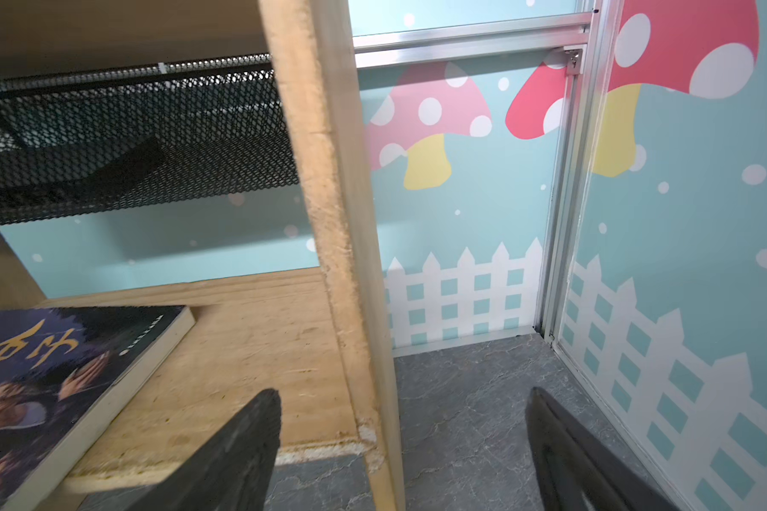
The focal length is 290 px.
the cover seen at (66, 349) fingertip range:
0.287 metres
